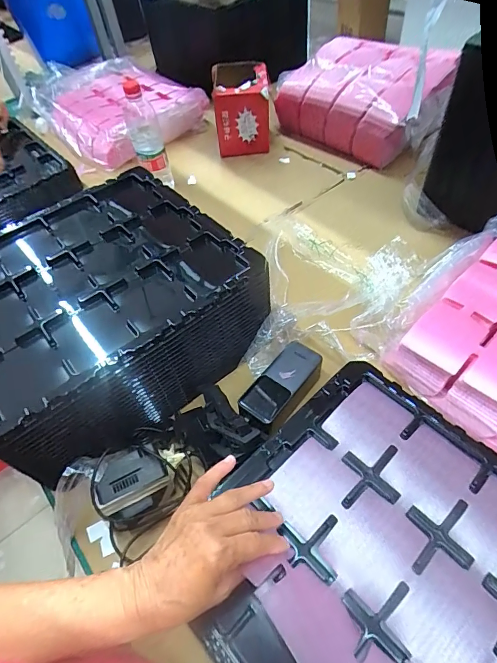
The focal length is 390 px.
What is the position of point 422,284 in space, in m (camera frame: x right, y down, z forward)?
(0.241, -0.065, 0.547)

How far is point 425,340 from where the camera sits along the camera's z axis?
1.647ft

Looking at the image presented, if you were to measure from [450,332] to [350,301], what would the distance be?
0.161 metres

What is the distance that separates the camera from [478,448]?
42.9 cm

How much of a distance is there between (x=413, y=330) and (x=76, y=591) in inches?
17.74

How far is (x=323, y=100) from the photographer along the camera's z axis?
0.838 metres

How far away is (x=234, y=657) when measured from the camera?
34.2cm

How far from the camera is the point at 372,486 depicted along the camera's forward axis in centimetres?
41.8

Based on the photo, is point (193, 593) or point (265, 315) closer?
point (193, 593)

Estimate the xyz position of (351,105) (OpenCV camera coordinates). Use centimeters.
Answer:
(21.2, -46.5, 81.1)

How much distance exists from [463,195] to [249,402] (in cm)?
52.6

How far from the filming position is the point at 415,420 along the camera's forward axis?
0.455 meters

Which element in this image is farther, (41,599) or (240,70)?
(240,70)

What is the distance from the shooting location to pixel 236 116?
0.841 metres

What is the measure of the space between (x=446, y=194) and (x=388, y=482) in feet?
1.723

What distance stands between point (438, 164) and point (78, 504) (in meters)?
0.757

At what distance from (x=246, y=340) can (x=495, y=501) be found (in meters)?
0.341

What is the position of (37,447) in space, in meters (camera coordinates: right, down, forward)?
(-0.228, 0.125, 0.426)

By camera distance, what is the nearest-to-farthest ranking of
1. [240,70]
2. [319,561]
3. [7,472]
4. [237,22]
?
1. [319,561]
2. [240,70]
3. [237,22]
4. [7,472]

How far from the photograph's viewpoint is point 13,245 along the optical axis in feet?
1.920

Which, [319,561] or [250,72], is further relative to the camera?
[250,72]

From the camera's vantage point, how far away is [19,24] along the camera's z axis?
4.182ft

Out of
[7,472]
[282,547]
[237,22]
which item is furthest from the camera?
[7,472]
